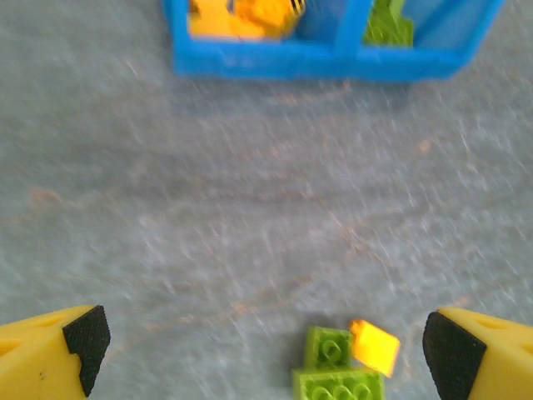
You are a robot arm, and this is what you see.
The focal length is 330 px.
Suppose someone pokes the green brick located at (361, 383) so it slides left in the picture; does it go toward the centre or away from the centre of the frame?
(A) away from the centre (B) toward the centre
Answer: (B)
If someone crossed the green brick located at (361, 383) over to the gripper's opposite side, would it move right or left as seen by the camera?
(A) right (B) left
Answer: (B)
